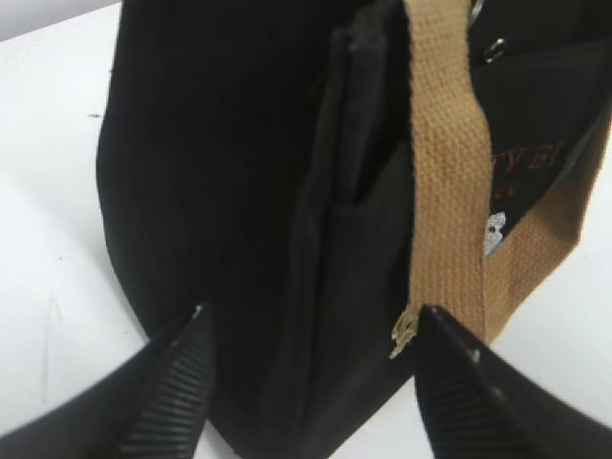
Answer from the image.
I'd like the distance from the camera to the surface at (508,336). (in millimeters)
199mm.
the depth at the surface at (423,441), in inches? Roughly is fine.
7in.
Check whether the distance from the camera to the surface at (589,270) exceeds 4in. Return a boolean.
True
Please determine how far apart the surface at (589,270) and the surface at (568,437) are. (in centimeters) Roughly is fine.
19cm.
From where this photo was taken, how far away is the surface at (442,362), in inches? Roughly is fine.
4in.
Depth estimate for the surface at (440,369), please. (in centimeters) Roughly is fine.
10cm.
